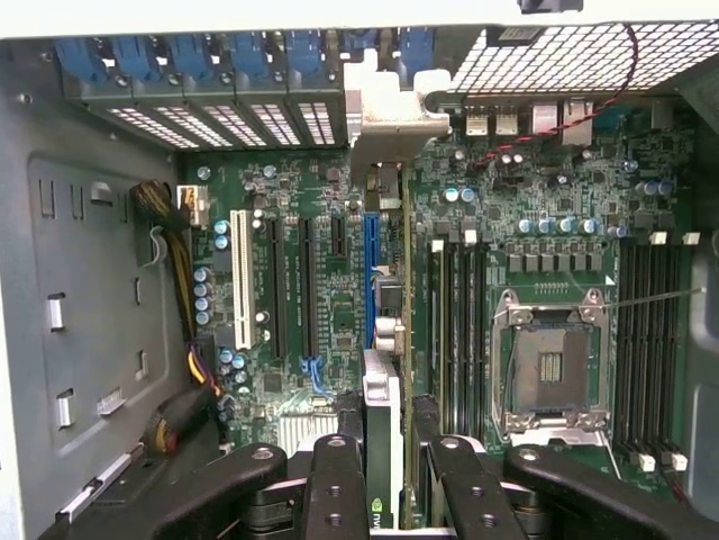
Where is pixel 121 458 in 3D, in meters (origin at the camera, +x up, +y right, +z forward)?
(-0.086, -0.112, 0.207)

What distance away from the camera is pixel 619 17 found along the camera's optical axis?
129mm

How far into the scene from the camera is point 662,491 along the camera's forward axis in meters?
0.296

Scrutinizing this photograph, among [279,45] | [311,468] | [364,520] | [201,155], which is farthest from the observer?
[201,155]

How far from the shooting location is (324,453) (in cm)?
10.2

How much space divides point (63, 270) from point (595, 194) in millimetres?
292

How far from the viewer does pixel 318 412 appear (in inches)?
11.43

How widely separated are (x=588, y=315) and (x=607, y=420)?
0.242ft

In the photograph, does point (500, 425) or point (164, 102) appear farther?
point (500, 425)

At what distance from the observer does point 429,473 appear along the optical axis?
10.2 cm

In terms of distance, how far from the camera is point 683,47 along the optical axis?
0.186 meters

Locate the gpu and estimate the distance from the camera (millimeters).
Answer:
(382, 416), 129 millimeters

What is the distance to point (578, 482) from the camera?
8.9cm

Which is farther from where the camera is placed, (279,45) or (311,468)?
(279,45)

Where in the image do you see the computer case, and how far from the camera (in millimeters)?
(102, 338), 197 millimeters

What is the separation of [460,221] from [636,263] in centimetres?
11.8

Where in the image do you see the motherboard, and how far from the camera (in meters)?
(325, 293), 0.285 meters

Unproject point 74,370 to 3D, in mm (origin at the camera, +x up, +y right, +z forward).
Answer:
(-38, -114, 176)

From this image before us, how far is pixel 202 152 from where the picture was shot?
278mm

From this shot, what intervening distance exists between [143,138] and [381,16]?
0.163 m

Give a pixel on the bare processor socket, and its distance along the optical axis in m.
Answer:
[549,366], 0.288 m
